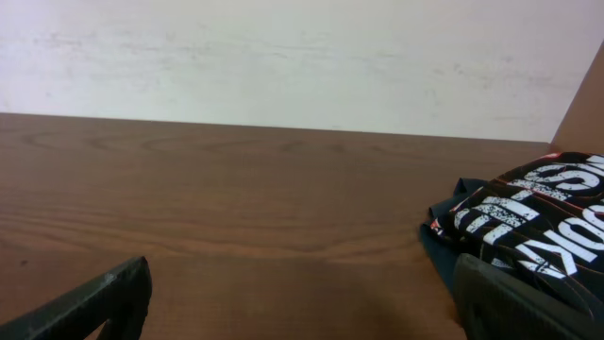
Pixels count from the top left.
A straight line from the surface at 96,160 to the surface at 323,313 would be 16.7 in long.
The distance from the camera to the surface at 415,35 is 21.3 in.
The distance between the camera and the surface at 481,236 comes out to 10.0 in.
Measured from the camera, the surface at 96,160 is 18.9 in away.
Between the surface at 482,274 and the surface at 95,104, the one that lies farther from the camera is the surface at 95,104.
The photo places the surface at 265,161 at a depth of 20.0 in.
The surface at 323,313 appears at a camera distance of 10.8 in.
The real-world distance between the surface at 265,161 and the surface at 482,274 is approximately 17.4 in.
